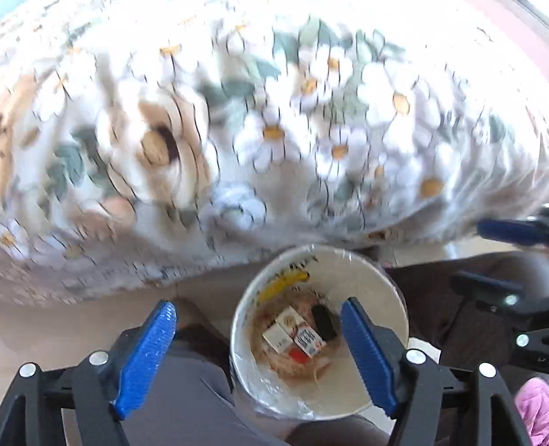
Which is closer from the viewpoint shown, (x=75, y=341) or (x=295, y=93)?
(x=295, y=93)

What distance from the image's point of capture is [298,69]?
0.166 metres

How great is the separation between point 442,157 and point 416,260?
0.549 metres

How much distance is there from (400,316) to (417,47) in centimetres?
34.2

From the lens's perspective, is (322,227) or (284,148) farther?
(322,227)

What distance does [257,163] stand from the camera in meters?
0.175

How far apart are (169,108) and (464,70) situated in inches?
10.36

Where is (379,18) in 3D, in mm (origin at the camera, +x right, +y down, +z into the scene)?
(105, -199, 192)

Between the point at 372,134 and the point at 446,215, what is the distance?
0.533ft

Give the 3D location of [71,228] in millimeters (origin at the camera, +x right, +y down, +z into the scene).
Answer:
(-152, 2, 162)

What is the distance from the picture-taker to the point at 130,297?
614mm

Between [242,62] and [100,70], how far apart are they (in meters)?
0.107

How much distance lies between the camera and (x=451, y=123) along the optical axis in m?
0.181

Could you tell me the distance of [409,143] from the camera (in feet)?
0.602

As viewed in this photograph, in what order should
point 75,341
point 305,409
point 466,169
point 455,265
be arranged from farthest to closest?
point 75,341, point 455,265, point 305,409, point 466,169

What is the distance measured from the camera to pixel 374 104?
0.565ft

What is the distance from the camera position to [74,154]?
0.144 m

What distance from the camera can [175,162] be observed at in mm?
164

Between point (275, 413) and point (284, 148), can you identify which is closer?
point (284, 148)

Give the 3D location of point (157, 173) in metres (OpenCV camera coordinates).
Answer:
(-0.076, -0.033, 0.163)

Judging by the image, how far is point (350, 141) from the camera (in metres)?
0.178

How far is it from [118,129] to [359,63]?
176mm

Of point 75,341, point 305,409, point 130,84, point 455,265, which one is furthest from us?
point 75,341
